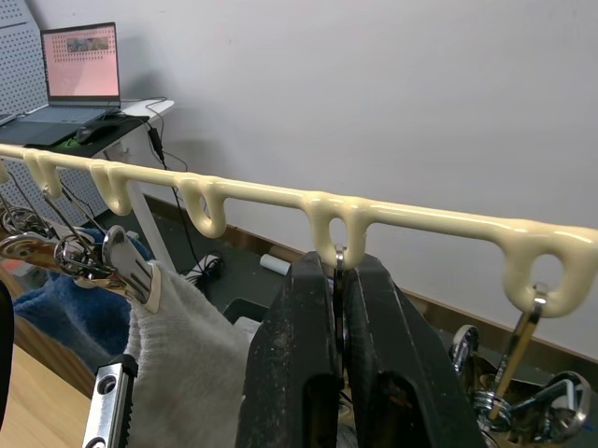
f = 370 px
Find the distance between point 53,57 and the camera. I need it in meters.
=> 1.13 meters
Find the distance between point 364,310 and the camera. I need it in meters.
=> 0.07 meters
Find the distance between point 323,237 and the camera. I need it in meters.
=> 0.08 meters
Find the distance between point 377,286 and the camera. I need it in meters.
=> 0.08 meters
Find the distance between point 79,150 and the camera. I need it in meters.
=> 0.89 meters
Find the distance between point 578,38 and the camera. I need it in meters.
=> 0.57 meters
